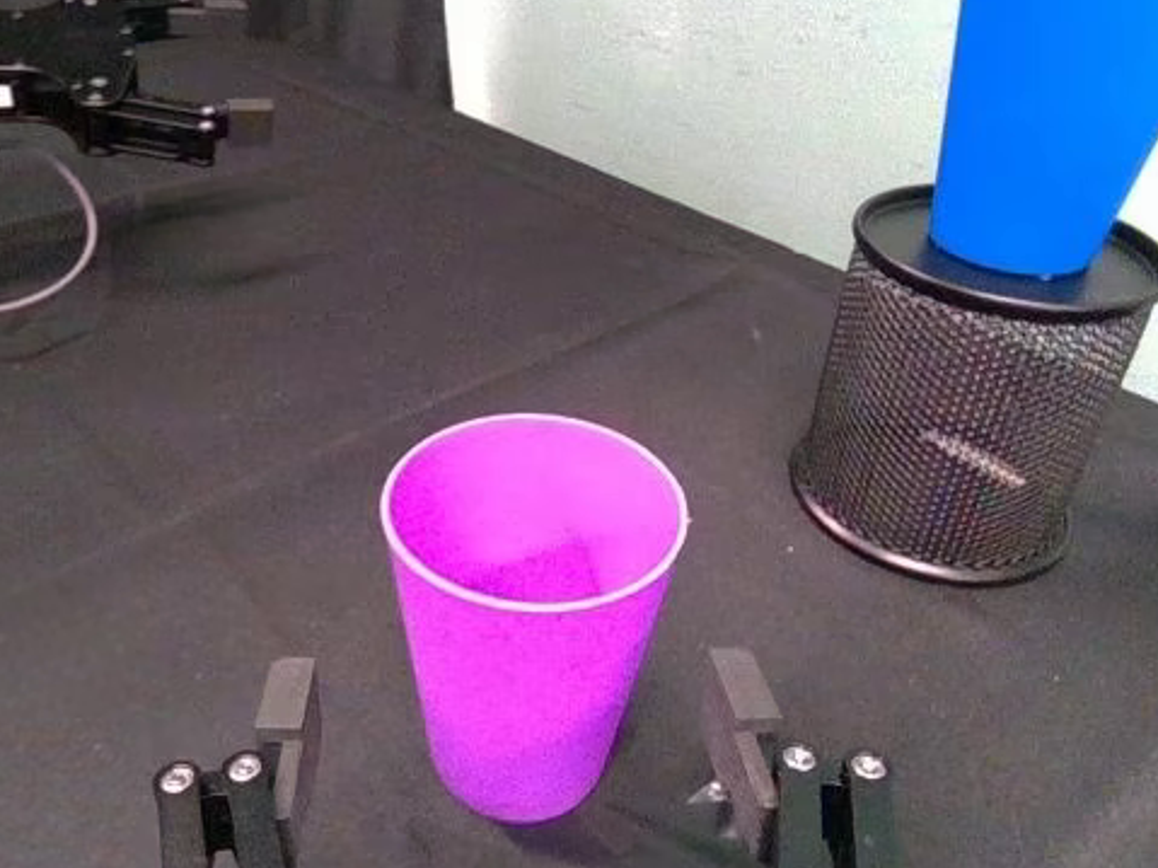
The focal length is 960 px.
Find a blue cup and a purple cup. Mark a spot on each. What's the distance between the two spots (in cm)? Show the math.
Blue cup: at (1086, 30), depth ≈ 22.3 cm
Purple cup: at (533, 525), depth ≈ 23.9 cm
Gap across the image ≈ 17.6 cm
Depth gap = 23.9 − 22.3 = 1.6 cm
Distance = √(gap across the image² + depth gap²) = √(17.6² + 1.6²) = 17.7 cm
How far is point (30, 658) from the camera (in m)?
0.27
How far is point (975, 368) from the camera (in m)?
0.26
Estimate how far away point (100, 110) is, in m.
0.37
